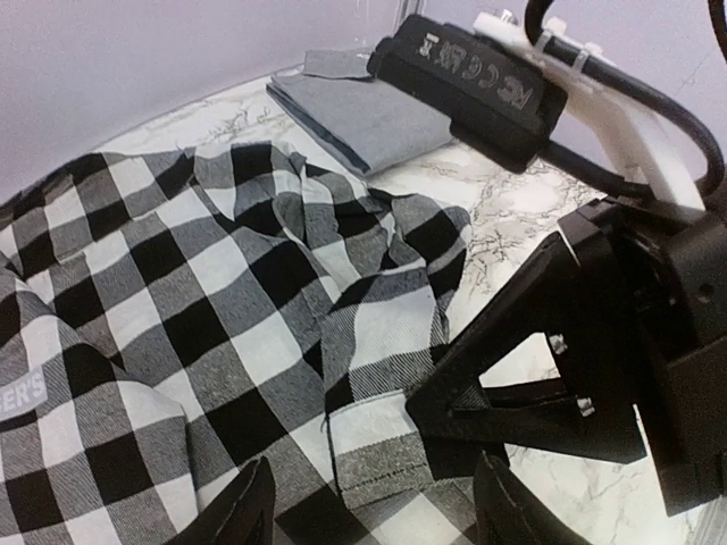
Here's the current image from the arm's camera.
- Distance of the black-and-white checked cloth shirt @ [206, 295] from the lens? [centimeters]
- 26.4 cm
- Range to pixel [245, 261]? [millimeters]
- 277 mm
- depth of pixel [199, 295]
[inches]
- 10.4 in
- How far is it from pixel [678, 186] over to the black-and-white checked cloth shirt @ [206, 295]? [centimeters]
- 27.7 cm
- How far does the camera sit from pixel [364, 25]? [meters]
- 0.541 m
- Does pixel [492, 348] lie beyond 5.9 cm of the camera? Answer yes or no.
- yes
